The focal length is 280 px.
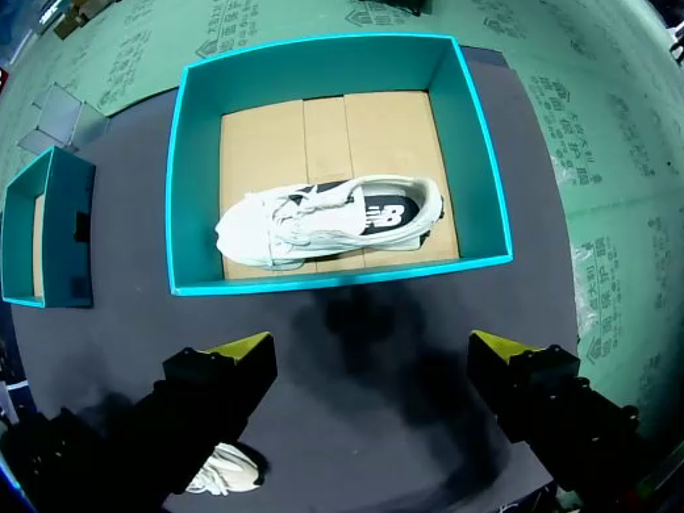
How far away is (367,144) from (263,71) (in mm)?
192

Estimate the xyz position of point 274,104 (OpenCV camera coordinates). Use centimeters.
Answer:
(-11.7, -24.5, 40.0)

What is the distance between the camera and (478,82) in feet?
1.33

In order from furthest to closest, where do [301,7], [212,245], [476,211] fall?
[301,7]
[212,245]
[476,211]

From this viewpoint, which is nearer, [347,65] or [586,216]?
[347,65]

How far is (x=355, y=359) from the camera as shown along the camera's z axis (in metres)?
0.39

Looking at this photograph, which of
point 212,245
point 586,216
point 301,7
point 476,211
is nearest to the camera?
point 476,211

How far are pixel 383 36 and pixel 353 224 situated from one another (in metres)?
0.24

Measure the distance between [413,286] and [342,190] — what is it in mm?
182

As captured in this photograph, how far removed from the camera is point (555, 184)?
0.40 m

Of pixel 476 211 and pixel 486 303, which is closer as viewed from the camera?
pixel 476 211

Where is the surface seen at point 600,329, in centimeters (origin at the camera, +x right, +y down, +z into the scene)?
(154.1, 49.3, 110.4)

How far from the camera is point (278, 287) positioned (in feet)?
0.84

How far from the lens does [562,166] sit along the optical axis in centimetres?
116.7

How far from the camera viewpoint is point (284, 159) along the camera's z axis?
1.304 feet

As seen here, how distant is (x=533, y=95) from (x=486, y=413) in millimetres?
1758

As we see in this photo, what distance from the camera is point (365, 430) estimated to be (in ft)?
1.26

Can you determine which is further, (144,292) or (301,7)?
(301,7)

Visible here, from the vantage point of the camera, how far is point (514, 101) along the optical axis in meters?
0.40

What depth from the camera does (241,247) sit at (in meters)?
0.33

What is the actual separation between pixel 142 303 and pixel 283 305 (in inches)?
10.80

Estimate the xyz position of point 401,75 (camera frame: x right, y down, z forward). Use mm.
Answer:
(86, -276, 355)

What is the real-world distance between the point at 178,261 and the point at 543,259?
21.25 inches
